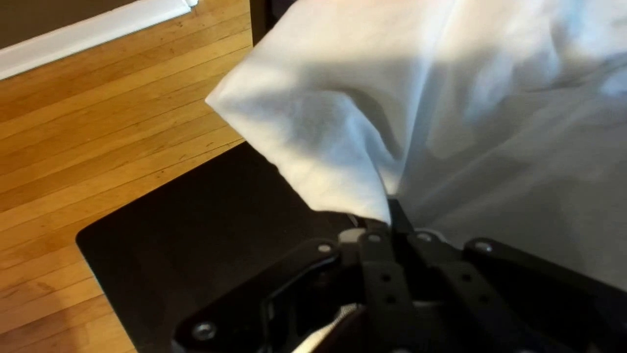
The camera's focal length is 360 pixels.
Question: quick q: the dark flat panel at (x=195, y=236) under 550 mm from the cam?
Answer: no

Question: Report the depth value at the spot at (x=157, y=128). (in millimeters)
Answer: About 1264 mm from the camera.

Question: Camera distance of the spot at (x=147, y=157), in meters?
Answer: It's about 1.245 m away.

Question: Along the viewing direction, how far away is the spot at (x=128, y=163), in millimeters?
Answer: That's 1244 mm.

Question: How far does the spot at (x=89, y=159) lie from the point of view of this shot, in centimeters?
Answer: Approximately 125.5 cm.

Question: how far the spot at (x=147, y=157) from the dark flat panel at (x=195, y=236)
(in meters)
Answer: Straight line: 0.659 m.

